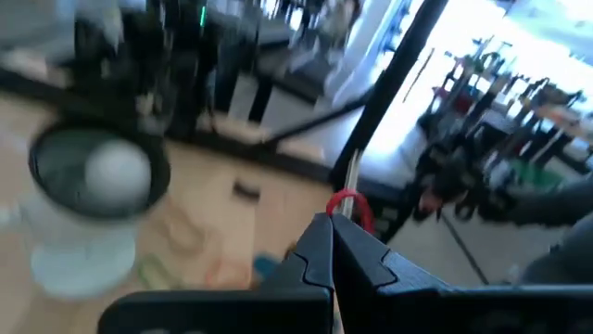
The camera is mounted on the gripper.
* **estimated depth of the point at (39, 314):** 313mm
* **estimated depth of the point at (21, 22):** 2721mm
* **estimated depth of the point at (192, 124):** 619mm
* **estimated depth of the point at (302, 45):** 1520mm
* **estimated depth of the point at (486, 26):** 4082mm
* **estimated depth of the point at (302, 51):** 1442mm
